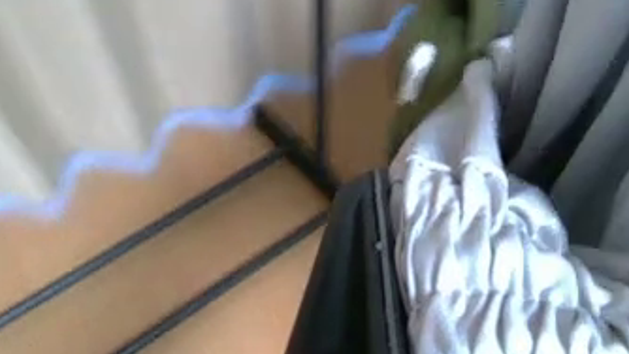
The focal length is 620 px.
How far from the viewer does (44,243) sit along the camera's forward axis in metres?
1.054

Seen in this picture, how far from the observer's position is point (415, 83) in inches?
25.89

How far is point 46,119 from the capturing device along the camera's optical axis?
1031 mm

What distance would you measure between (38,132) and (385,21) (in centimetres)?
69.7

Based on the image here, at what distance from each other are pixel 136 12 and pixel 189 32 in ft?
0.290

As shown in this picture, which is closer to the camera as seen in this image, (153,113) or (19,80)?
(19,80)

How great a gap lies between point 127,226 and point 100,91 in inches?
9.09

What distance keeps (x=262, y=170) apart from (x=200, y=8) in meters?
0.294

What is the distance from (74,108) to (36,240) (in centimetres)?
23.1

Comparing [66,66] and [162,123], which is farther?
[162,123]

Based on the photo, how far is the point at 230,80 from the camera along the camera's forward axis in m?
1.143

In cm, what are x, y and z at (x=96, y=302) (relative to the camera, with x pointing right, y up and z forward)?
(-33.8, -19.7, 98.6)

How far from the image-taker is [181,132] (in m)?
1.193

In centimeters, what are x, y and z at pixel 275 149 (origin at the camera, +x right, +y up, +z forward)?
(-6.7, 4.9, 114.5)

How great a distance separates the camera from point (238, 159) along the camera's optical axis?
115.7 centimetres

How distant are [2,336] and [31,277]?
4.08 inches

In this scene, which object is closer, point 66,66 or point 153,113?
point 66,66

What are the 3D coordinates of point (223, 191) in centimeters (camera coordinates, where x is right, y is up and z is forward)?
(-15.7, -2.5, 110.3)

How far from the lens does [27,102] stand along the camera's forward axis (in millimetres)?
987

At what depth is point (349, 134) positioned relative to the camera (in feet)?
3.908

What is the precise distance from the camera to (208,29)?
1043 mm
